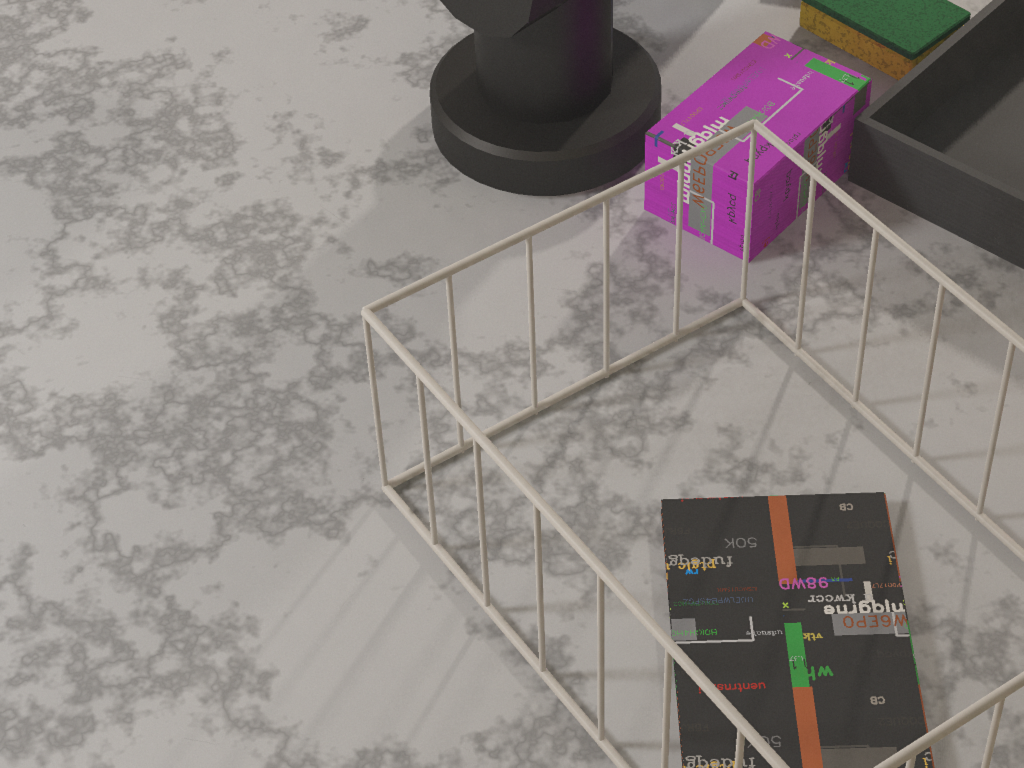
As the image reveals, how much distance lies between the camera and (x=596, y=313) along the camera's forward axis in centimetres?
121.8

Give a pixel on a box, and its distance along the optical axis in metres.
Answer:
(786, 105), 1.245 metres

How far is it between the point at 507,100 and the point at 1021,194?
1.006ft

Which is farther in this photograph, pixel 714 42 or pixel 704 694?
pixel 714 42

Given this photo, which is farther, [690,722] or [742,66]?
[742,66]

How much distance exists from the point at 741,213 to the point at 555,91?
138 mm

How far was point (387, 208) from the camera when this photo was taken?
1286 millimetres

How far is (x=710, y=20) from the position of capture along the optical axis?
4.606ft

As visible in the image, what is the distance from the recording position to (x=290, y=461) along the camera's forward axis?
1.15 m

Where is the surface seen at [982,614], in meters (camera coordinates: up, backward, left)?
(-0.115, -1.062, -0.235)

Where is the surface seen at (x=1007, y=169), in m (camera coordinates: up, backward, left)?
(0.130, -1.288, -0.300)

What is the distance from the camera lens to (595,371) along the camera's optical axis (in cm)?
118.7

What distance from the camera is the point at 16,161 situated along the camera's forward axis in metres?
1.33

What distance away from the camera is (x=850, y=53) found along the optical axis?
4.499ft

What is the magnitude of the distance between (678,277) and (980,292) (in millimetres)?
186

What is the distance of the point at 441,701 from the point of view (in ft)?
3.40

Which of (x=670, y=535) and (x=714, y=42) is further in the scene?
(x=714, y=42)

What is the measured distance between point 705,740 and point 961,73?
52.3cm
